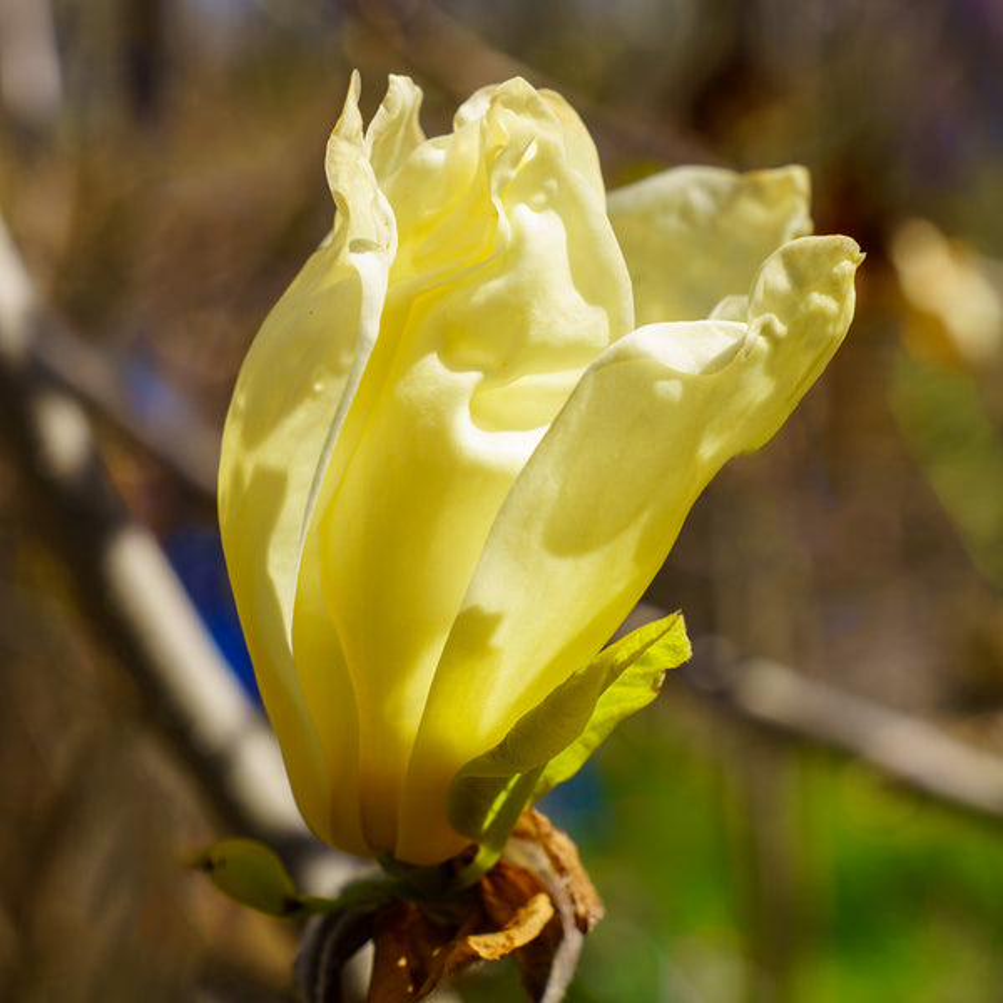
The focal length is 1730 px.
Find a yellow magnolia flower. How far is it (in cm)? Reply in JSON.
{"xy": [493, 445], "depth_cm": 18.0}
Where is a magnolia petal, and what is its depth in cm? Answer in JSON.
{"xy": [293, 465], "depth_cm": 17.5}
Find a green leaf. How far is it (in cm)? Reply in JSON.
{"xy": [564, 731], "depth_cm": 16.9}
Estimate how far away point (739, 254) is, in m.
0.212
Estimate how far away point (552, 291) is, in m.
0.183
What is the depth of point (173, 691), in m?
0.263
